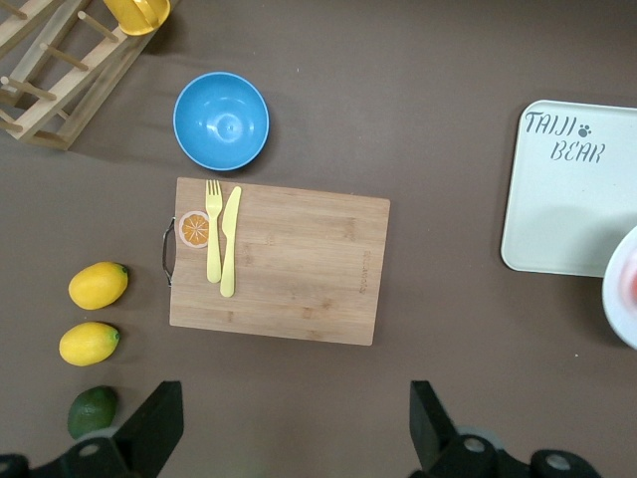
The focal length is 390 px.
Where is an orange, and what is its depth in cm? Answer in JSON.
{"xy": [193, 223], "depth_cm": 59.5}
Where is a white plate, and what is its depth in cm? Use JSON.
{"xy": [571, 209], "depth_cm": 60.8}
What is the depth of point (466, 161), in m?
0.60
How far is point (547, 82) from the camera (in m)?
0.59
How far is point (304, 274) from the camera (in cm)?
60.7
